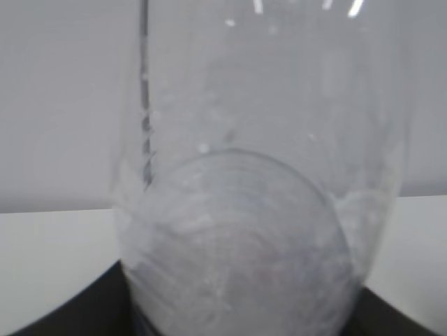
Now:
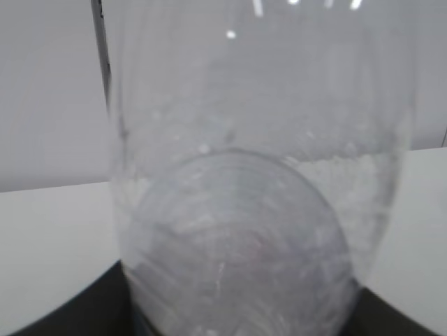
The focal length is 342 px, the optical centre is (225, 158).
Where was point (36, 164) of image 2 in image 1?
[64, 192]
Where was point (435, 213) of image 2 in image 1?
out of view
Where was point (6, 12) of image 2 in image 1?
[51, 56]
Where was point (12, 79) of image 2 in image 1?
[50, 115]
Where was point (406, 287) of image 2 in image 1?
out of view
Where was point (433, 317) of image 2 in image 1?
out of view
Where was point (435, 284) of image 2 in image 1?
out of view
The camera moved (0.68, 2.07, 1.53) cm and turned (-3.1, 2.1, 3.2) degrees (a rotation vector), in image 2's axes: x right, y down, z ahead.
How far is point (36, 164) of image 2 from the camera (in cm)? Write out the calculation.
Same point in image 1: (64, 192)
Lens distortion: small
With the camera's turn undone = (64, 192) rotated by (3.1, -2.1, -3.2) degrees = (51, 183)
Shift in y = 183 − 164 = 19 px
Pixels from centre = 183 − 158 = 25 px
Depth = (focal length × move down − pixels from centre × move ahead) / shift = (342 × 2.07 − 25 × 1.53) / 19 = (707.94 − 38.25) / 19 = 669.69 / 19 = 35.2 cm
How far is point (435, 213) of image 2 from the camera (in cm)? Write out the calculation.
Same point in image 1: out of view, so can't triangulate
Depth by eye ≈ 38.2 cm
